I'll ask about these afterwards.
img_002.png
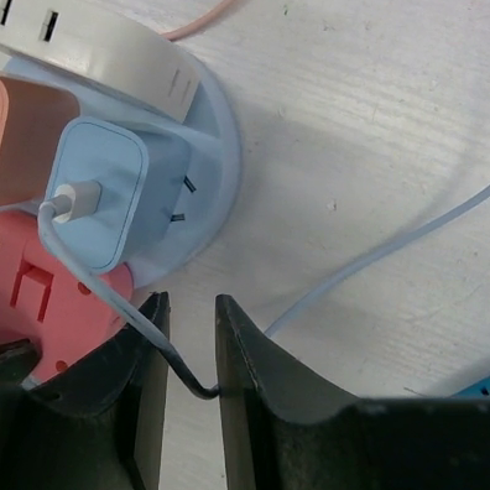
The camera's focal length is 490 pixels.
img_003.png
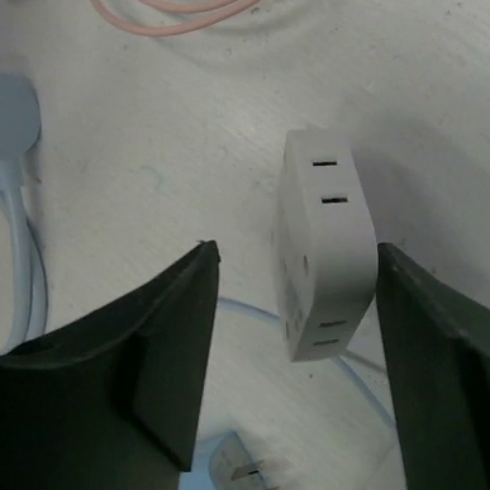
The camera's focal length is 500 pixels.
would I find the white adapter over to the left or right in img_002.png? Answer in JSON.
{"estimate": "left"}
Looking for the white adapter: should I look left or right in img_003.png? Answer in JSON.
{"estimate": "right"}
